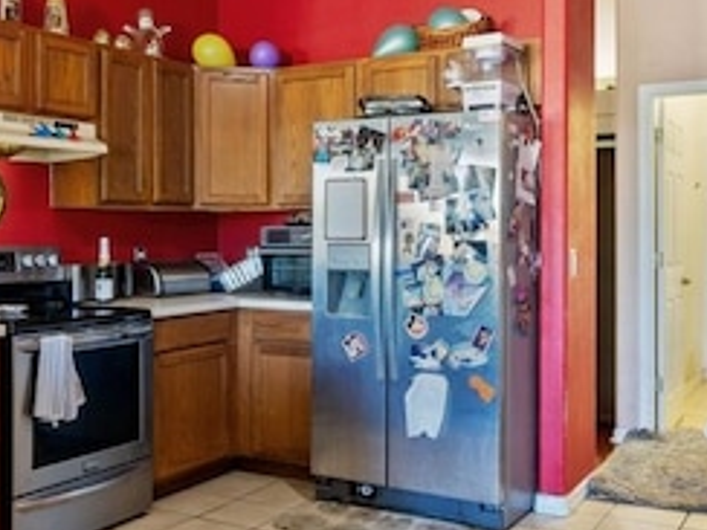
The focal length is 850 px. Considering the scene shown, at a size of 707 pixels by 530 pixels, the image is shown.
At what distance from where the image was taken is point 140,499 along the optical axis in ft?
11.8

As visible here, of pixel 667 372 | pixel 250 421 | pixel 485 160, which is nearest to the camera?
pixel 485 160

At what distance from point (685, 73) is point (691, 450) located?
2087 millimetres

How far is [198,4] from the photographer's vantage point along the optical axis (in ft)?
15.6

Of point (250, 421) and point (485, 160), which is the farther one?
point (250, 421)

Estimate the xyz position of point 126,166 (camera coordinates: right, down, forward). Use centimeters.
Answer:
(-108, -48, 400)

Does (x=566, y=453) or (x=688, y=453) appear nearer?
(x=566, y=453)

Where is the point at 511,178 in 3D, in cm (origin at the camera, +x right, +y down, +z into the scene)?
(65, -36, 349)

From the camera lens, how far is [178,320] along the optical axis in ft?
12.6

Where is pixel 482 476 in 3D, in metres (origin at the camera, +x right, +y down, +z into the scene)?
(0.51, 0.84, 3.46)

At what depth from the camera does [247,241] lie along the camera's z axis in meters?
4.77

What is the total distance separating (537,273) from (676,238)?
2176 millimetres

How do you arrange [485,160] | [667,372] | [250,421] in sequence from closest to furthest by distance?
[485,160]
[250,421]
[667,372]

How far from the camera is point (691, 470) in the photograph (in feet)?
14.1

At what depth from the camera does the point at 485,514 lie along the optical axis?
11.5 feet

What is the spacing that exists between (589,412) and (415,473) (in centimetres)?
97

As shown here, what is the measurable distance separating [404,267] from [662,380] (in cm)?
228

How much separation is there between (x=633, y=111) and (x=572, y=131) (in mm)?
1390

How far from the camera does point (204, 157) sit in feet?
14.4

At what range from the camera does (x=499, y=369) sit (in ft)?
11.2

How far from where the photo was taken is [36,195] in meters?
3.86

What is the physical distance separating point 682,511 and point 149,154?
2.92m

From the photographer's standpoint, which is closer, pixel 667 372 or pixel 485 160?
pixel 485 160
